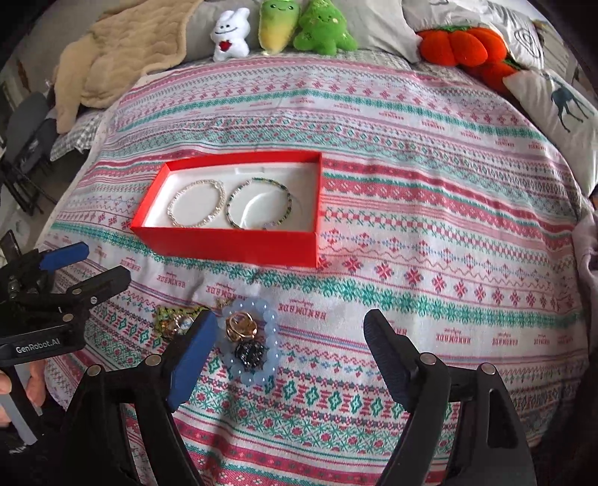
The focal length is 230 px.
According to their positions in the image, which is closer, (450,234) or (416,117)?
(450,234)

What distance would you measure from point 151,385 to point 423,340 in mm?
191

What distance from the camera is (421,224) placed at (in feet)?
0.669

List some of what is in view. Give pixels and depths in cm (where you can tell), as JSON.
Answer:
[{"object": "bead ring", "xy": [271, 359]}, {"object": "bedspread", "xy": [429, 209], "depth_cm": 21.1}, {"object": "red box", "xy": [239, 245], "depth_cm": 18.5}, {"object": "blanket", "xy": [123, 52]}]

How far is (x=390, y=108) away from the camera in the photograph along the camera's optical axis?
0.953 ft

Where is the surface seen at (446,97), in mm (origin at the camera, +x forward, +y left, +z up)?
(272, -276, 279)

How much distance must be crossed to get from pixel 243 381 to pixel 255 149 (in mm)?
265

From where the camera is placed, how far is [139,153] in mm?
322

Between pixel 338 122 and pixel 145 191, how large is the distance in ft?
0.934

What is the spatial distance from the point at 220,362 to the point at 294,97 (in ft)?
1.250

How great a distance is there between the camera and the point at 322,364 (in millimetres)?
165

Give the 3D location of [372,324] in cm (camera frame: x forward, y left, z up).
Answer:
(10.0, -3.7, -3.4)

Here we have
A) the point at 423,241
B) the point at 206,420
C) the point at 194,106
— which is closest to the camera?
the point at 206,420

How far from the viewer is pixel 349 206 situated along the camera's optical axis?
0.768 feet

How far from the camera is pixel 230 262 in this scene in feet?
0.711

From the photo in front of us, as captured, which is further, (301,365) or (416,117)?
(416,117)

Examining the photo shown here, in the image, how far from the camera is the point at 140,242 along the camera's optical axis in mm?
230

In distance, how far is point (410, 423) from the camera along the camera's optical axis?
4.4 cm
